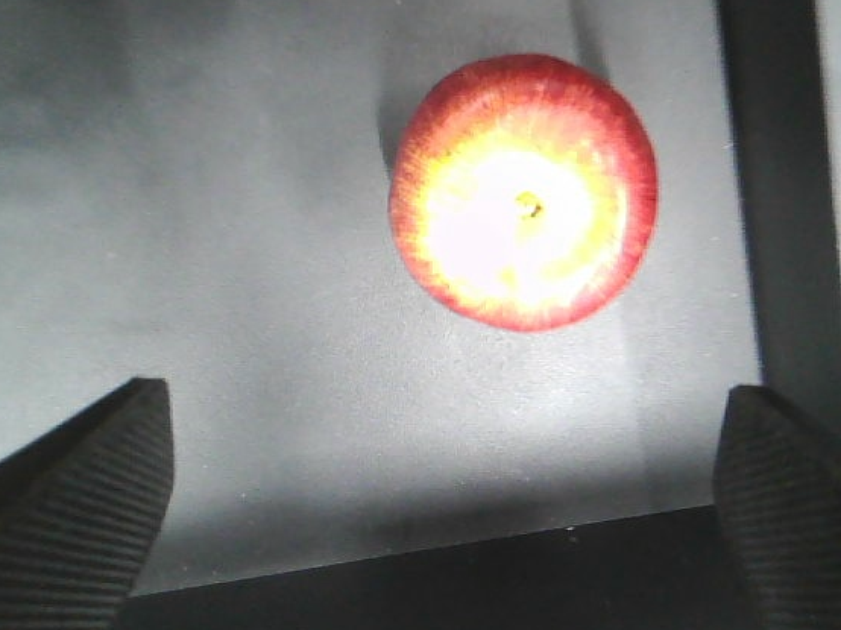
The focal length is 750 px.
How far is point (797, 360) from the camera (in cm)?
23.8
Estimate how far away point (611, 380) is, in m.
0.276
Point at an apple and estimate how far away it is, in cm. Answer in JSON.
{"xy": [522, 190], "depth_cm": 18.6}
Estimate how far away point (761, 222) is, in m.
0.246
